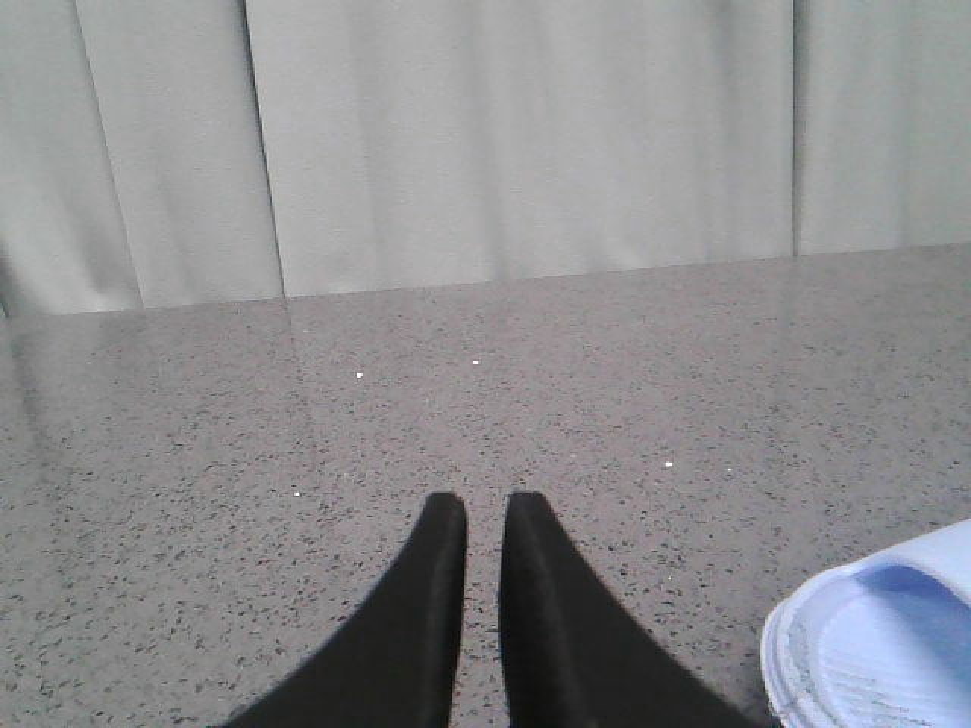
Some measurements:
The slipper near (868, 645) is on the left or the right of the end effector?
Right.

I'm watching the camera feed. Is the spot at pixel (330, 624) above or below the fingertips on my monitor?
Below.

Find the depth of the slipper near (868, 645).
~20.2 cm.

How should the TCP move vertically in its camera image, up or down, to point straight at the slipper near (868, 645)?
Down.

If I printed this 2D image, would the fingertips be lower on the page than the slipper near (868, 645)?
No.

